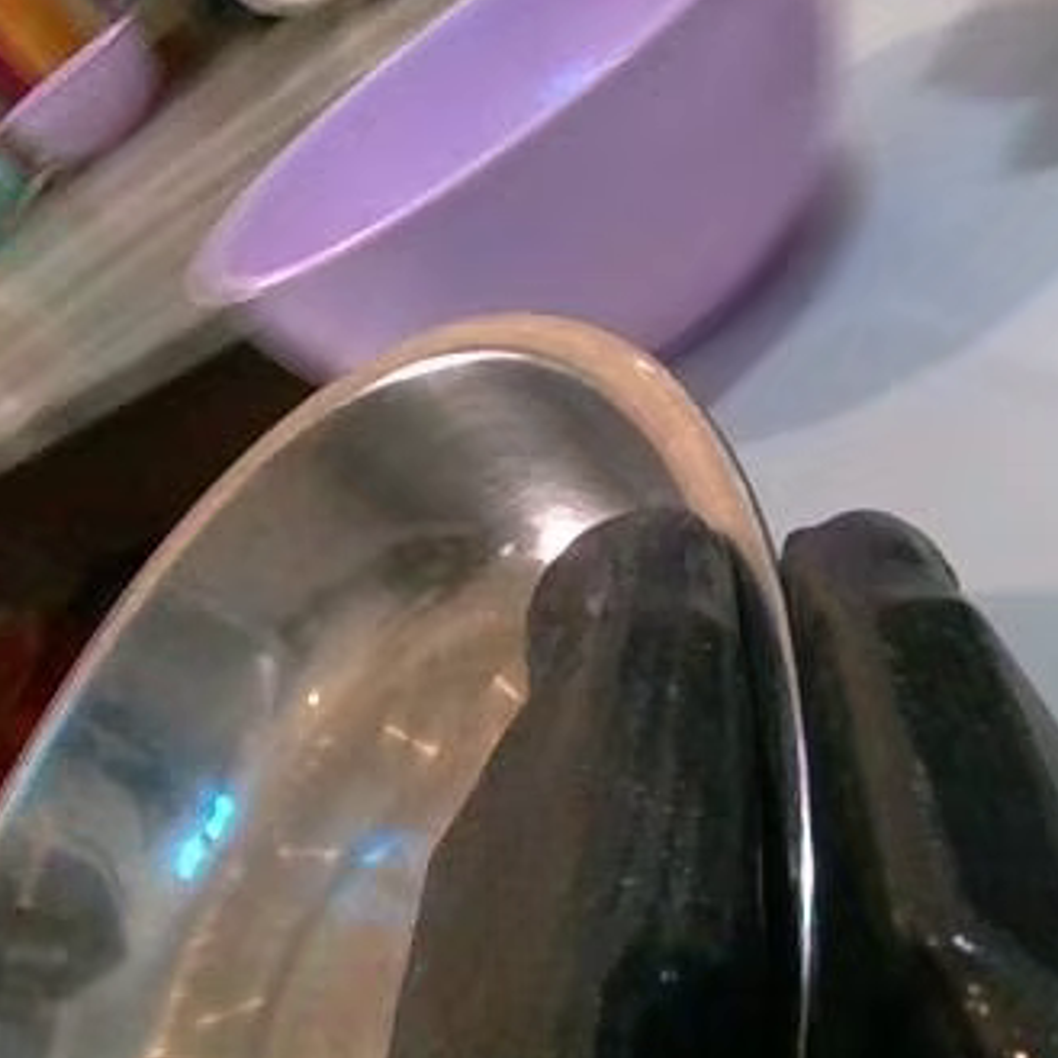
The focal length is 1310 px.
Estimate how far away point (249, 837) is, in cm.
18.9
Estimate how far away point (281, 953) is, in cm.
18.1
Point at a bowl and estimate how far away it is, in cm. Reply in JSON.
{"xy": [88, 107], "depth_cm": 101.1}
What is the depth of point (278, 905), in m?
0.184
